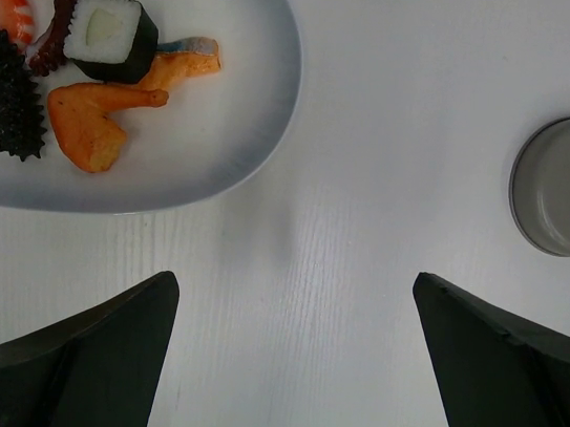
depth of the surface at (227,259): 11.3 in
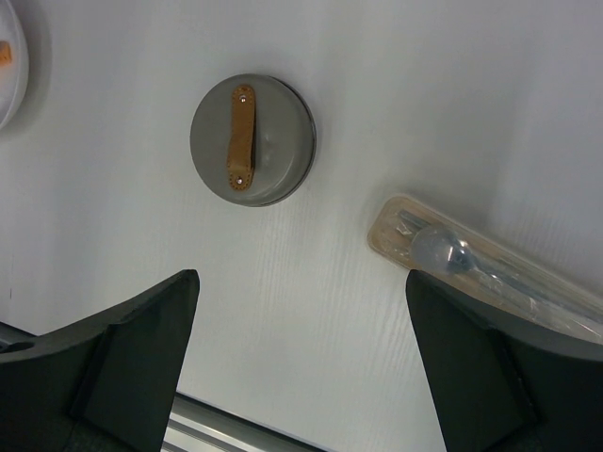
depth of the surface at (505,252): 10.2 in
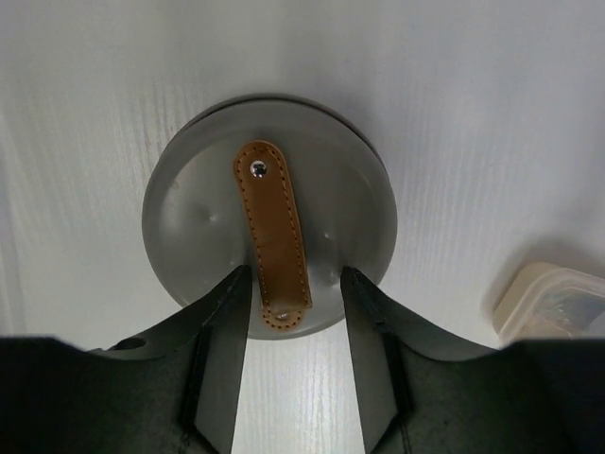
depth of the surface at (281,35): 5.4 in
